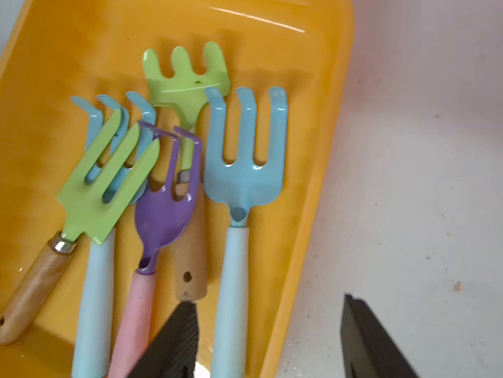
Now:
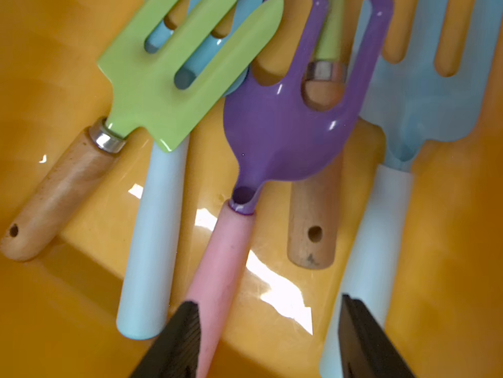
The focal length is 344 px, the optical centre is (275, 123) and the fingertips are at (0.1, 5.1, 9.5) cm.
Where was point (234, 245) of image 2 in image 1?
[141, 296]
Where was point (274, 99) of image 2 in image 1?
[161, 198]
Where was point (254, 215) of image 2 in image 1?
[154, 273]
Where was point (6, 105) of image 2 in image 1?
out of view
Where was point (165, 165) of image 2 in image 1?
[99, 253]
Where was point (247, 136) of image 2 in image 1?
[147, 224]
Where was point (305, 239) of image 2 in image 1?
[182, 282]
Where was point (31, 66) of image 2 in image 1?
[15, 206]
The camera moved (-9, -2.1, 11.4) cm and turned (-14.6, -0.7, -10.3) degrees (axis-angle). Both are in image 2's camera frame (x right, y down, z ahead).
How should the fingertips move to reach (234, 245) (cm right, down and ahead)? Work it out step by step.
Match in image 1: (141, 296)
Lens distortion: small
Corrected for the turn = (141, 296) rotated by (14.6, 0.7, 10.3) degrees = (137, 173)
Disparity in x = 137 - 234 = -97 px
Pixels from centre = 137 - 275 = -138 px
Depth = (focal length × move right - pixels from centre × move ahead) / disparity = (344 × (-9) - (-138) × 11.4) / (-97) = (-3096 - (-1573.2)) / (-97) = -1522.8 / (-97) = 15.7 cm
Right of the camera ≈ -1.9 cm
Down from the camera ≈ 5.2 cm
From the fingertips = (right, down, depth) - fingertips = (-1.9, 5.2, 15.7) - (0.1, 5.1, 9.5) = (-2.0, 0.1, 6.2) cm
Between the fingers? no
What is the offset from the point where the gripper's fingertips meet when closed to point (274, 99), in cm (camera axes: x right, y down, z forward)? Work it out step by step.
Match in image 1: (161, 198)
Lens distortion: small
Corrected for the turn = (161, 198) rotated by (14.6, 0.7, 10.3) degrees = (164, 89)
Disparity in x = 164 - 274 = -110 px
Pixels from centre = 164 - 275 = -111 px
Depth = (focal length × move right - pixels from centre × move ahead) / disparity = (344 × (-9) - (-111) × 11.4) / (-110) = (-3096 - (-1265.4)) / (-110) = -1830.6 / (-110) = 16.6 cm
Right of the camera = (x - centre x) × depth / focal length = (274 - 275) × 16.6 / 344 = 0.0 cm
Down from the camera = (y - centre y) × depth / focal length = (99 - 123) × 16.6 / 344 = -1.2 cm
From the fingertips = (right, down, depth) - fingertips = (0.0, -1.2, 16.6) - (0.1, 5.1, 9.5) = (-0.1, -6.3, 7.1) cm
Between the fingers? no
